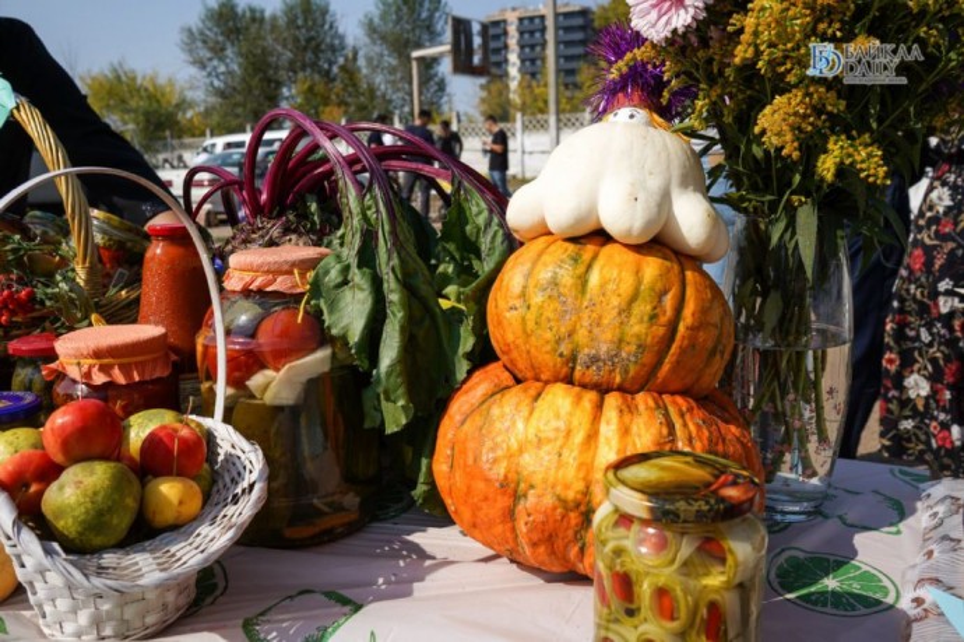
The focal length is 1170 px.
**Q: distance between the wicker basket at 77,220 and the beet greens at 383,263? I need it in cm. Leave out the unit.**
29.3

**How far away does the orange pumpkin at 560,458 sit from the point where this was shot? I need it in cm. Leave out the unit.**
86.9

**Calculate the distance from the glass vase at 790,358 to the orange pumpkin at 560,458. I need it in cm. Leave out the unit.**
25.3

**Give me the depth of the glass jar with preserved tomato at 292,400. I need it in cm. Leave out the unit.**
93.3

**Camera-to-wicker basket at 77,220 range? I need it in cm. Leave out the unit.**
104.2

